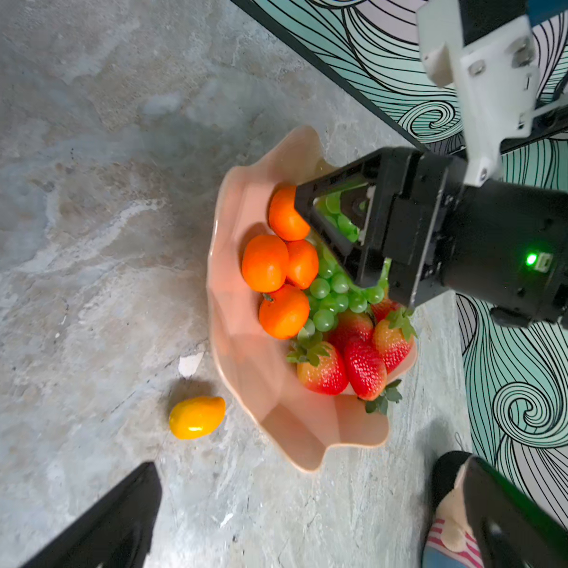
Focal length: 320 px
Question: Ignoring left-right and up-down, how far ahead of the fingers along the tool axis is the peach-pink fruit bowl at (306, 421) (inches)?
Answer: 4.8 in

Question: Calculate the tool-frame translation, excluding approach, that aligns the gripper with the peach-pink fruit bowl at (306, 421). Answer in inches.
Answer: 0.1 in to the left and 4.4 in down

